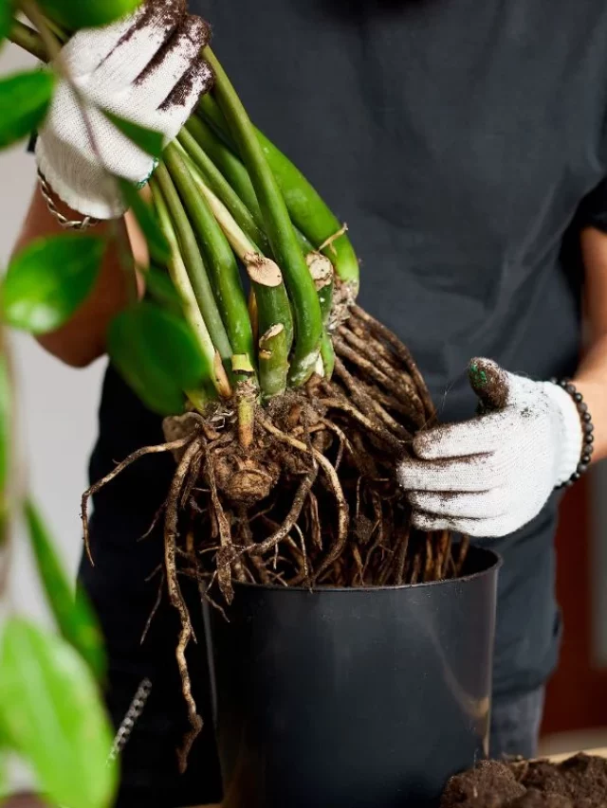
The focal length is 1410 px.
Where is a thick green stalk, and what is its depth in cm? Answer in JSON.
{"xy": [274, 229], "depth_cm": 104.3}
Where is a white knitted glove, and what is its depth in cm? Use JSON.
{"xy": [495, 457], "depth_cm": 111.8}
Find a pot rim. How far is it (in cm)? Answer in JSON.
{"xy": [393, 588], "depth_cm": 98.9}
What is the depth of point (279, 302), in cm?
105.3
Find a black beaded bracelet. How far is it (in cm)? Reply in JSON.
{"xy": [584, 429], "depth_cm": 123.2}
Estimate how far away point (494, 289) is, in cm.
139.3
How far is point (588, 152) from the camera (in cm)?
139.4
